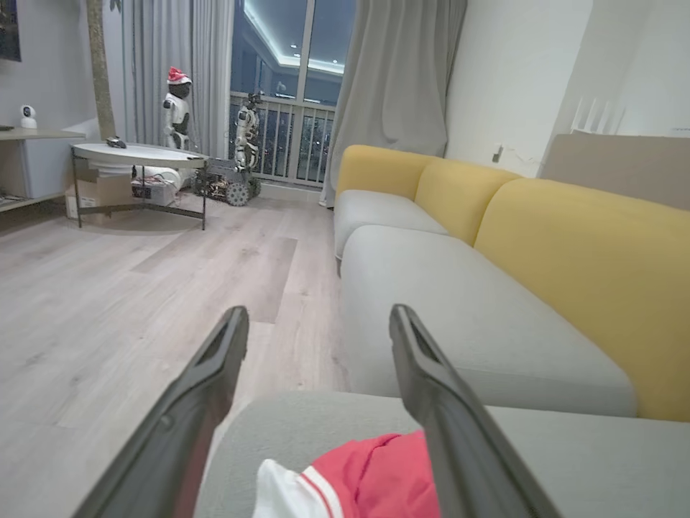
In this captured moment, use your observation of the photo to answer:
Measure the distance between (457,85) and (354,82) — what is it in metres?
0.93

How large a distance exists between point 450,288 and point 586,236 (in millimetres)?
392

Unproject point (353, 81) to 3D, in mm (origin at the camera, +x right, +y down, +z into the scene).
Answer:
(71, -1683, 3402)

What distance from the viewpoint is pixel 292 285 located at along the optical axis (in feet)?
5.64

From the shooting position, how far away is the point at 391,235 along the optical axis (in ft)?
4.93

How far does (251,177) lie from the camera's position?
3.49m

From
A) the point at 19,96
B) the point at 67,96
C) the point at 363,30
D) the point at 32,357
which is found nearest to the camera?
the point at 32,357

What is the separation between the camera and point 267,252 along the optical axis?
6.902 feet

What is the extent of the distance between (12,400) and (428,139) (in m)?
3.36

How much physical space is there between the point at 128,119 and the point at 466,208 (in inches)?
124.47

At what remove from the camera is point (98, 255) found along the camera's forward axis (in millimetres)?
1674

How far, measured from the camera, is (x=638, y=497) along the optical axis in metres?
0.45

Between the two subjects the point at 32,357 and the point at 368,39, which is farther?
the point at 368,39

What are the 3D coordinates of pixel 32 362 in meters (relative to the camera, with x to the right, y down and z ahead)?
(-0.898, 0.300, 0.938)

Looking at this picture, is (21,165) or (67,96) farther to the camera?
(67,96)

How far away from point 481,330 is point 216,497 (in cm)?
63.7

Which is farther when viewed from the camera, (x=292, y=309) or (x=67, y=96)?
(x=67, y=96)

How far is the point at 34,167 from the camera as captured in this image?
1770mm

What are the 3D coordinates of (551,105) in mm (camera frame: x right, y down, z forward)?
(1011, -755, 1829)

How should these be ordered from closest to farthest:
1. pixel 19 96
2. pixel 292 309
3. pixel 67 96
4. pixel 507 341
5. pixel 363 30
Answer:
pixel 507 341 < pixel 292 309 < pixel 19 96 < pixel 67 96 < pixel 363 30

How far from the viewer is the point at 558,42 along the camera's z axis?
1.86 metres

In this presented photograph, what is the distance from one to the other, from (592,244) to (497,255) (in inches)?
19.54

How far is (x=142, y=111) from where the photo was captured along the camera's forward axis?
3231 millimetres
